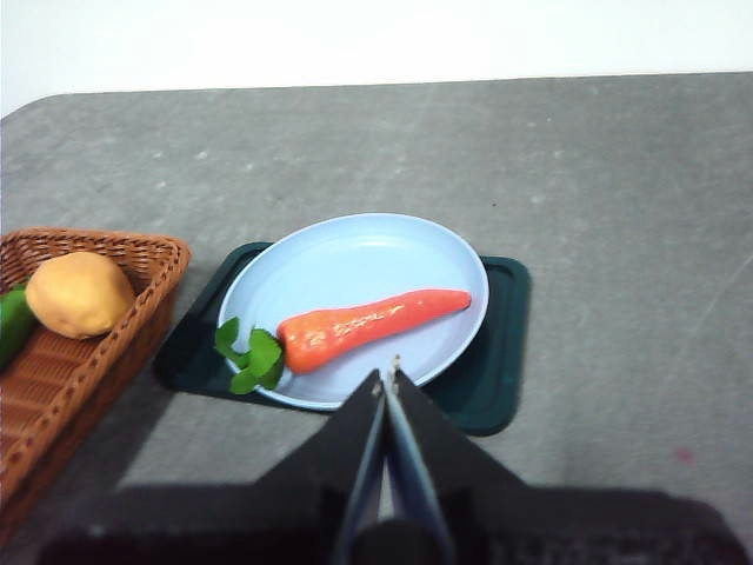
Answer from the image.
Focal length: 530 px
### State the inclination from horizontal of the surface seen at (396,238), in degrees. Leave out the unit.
37

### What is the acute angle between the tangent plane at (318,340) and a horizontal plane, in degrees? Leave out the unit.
41

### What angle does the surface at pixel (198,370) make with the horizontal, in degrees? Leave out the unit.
3

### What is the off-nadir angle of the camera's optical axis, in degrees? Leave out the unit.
48

